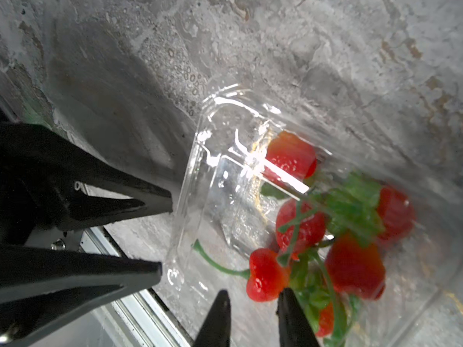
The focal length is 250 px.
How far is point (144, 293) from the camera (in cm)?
21.1
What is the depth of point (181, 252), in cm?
18.1
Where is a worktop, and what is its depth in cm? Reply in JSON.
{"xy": [298, 17], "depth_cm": 11.5}
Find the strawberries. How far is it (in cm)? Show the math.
Position in the image: (356, 264)
Opposite edges: (346, 292), (364, 247)
Span in the image = sqrt((364 - 346)^2 + (292 - 247)^2) = 48 px
Physical span: about 1.9 cm
Distance from the camera = focal length * physical span / span in the image = 250 * 1.9 / 48 = 9.9 cm
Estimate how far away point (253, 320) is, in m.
0.160
